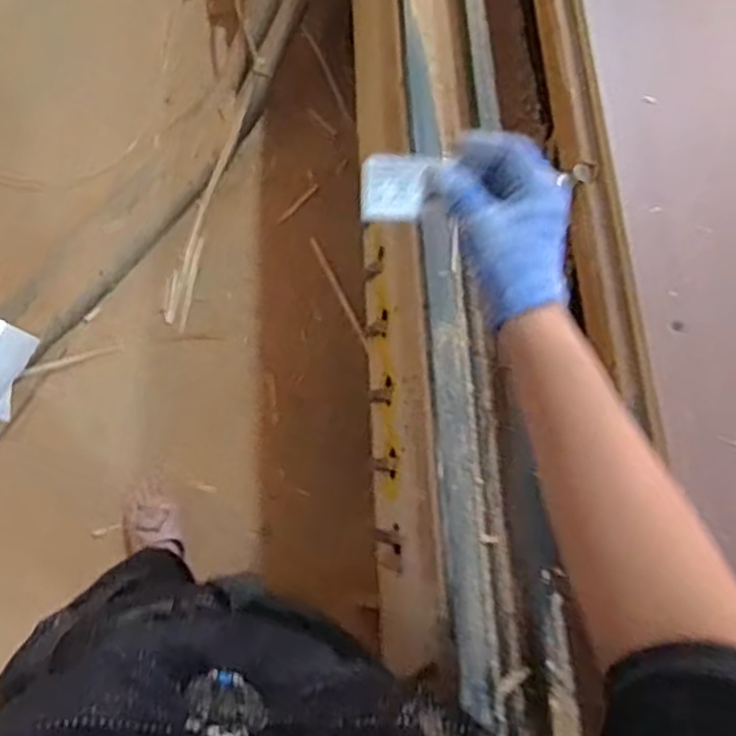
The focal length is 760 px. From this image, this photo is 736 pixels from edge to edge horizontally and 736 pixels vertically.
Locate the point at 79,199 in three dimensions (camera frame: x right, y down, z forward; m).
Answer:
(-0.589, -0.345, 1.482)

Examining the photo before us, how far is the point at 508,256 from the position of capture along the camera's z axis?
47.7 centimetres

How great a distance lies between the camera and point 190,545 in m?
1.359

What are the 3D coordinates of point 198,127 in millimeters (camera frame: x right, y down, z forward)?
(-348, -494, 1499)

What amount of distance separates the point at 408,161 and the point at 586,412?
19.9 cm

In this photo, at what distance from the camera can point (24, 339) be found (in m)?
0.512

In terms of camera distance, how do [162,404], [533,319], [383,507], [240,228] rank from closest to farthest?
[533,319] < [383,507] < [162,404] < [240,228]

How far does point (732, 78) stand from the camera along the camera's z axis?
79.4 cm

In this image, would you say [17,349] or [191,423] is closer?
[17,349]

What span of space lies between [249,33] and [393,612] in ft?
3.637

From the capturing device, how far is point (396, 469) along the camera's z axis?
110.7cm

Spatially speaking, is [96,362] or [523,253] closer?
[523,253]

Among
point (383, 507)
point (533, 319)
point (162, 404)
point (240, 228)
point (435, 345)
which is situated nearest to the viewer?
point (533, 319)

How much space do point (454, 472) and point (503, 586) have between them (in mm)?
119

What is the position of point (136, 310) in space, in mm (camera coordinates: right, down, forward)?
(-440, -110, 1398)

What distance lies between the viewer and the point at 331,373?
1.479 metres

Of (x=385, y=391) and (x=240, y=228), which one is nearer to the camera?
(x=385, y=391)

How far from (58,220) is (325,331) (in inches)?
23.16

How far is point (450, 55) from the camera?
0.951 meters

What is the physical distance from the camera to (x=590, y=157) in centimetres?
75.9

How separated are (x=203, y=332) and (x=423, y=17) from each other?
76.4cm

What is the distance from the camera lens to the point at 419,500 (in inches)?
39.64

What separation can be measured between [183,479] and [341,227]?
1.965ft
